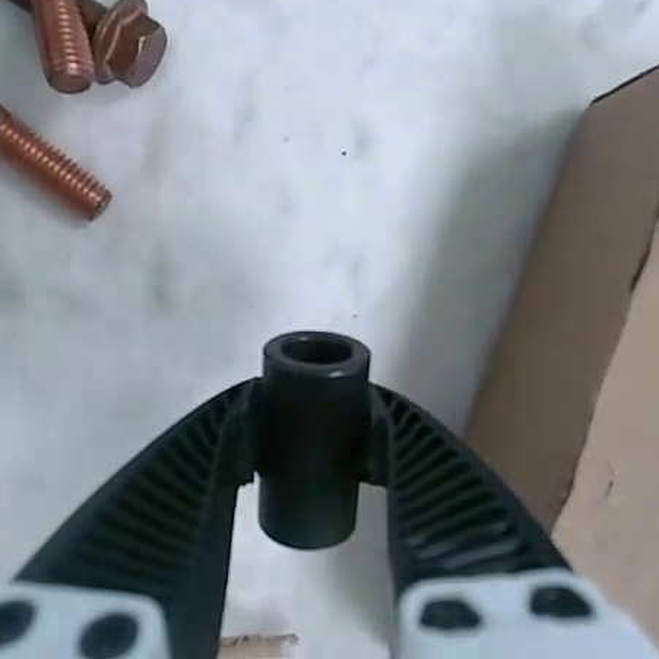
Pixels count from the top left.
<question>Which is closer to where the photo was taken from, the white table @ (287, 177) or the black sleeve @ (314, 449)? Tell me briefly.</question>
<answer>The black sleeve is closer to the camera.</answer>
<question>Does the black sleeve @ (314, 449) stretch wider than 0.01 metres?</question>
<answer>yes</answer>
<question>how far away is the cardboard box @ (579, 292) from the camera in this shot
No need to be exact. Tell me briefly.</question>
<answer>Somewhere near 0.15 metres.</answer>
<question>Check the length of the black sleeve @ (314, 449). No need to be exact. Tell me briefly.</question>
<answer>Somewhere around 0.04 metres.</answer>
